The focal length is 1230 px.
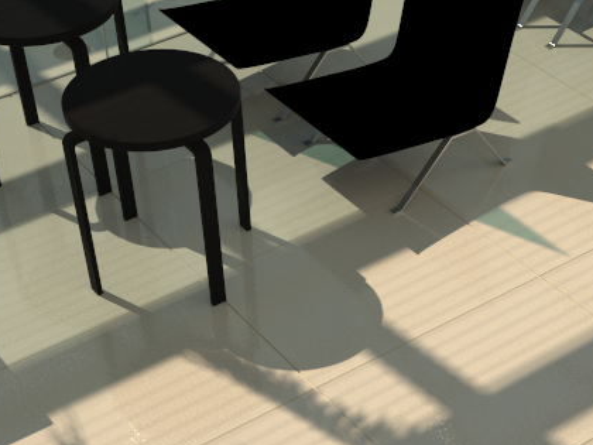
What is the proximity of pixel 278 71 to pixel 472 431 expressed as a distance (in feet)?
8.91

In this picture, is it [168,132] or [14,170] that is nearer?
[168,132]

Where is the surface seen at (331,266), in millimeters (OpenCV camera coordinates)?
(146, 186, 5268)

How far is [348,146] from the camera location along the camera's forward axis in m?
5.36

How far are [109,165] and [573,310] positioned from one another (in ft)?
7.50

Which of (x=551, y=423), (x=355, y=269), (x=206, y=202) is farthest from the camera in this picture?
(x=355, y=269)

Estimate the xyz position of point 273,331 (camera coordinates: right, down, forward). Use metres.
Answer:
(-0.09, 0.43, 4.94)

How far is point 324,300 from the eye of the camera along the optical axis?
200 inches

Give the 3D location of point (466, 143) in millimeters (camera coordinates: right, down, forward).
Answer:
(802, -358, 5991)

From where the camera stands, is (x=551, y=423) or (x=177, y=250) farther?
(x=177, y=250)

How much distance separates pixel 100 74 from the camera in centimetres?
504

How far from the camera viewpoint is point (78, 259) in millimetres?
5366

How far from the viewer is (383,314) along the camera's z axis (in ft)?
16.4

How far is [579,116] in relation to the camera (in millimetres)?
6147

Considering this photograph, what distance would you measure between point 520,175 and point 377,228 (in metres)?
0.76

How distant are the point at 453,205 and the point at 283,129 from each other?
1.01 metres

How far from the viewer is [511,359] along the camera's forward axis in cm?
475

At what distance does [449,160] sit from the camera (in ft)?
19.3

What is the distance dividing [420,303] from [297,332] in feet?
1.73

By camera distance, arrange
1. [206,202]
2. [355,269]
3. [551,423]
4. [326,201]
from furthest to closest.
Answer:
[326,201] → [355,269] → [206,202] → [551,423]

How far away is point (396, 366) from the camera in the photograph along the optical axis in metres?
4.75

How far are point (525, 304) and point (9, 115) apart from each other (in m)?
2.81

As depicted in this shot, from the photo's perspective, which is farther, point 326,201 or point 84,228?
point 326,201
